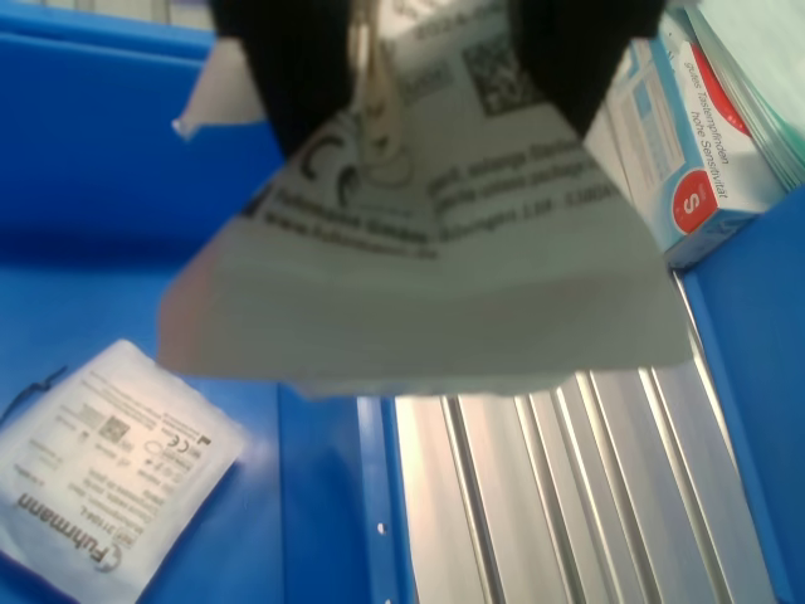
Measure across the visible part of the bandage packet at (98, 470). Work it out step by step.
Real size: about 7.3 cm
Edge pixels: (21, 416), (182, 529)
Size in the image = sqrt((182 - 21)^2 + (529 - 416)^2) = 197 px
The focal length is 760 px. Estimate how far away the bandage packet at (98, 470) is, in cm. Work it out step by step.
Depth = focal length * real size / size in the image = 760 * 7.3 / 197 = 28.2 cm
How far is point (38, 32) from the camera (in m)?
0.258
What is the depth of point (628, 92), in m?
0.506
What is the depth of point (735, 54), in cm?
47.1
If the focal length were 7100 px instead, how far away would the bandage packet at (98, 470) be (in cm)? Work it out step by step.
Depth = focal length * real size / size in the image = 7100 * 7.3 / 197 = 263.1 cm
